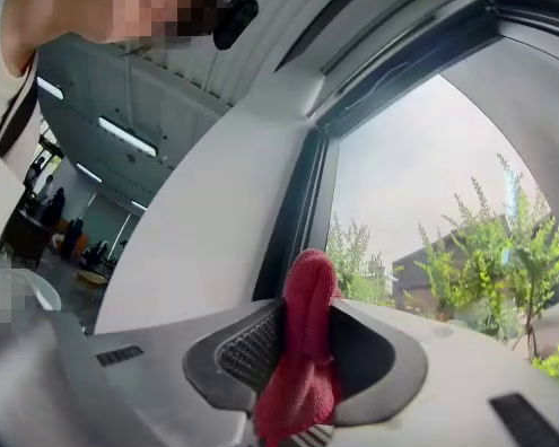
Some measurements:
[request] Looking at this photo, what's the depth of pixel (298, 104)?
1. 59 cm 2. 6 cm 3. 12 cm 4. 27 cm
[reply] 1.
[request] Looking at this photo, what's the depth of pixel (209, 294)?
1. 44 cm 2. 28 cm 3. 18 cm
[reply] 2.
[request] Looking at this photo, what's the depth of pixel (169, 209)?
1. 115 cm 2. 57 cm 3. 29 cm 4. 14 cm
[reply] 3.
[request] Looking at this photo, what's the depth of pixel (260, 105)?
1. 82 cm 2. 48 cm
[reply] 2.
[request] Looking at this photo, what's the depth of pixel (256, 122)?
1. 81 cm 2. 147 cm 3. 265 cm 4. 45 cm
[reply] 4.
